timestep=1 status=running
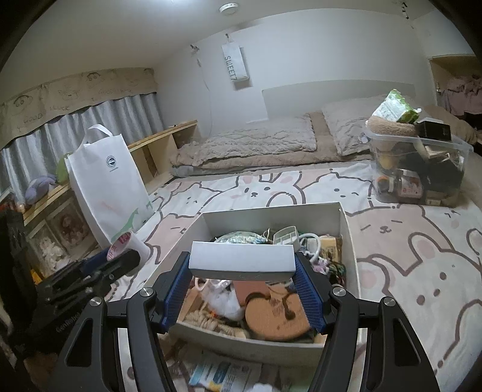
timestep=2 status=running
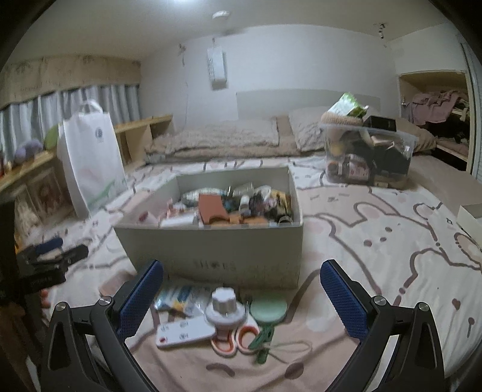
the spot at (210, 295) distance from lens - 24.8 cm.
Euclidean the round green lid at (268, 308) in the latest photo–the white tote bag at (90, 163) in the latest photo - 70.9 cm.
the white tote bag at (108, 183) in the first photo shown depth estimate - 50.2 cm.
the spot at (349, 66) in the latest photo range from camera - 92.9 cm.
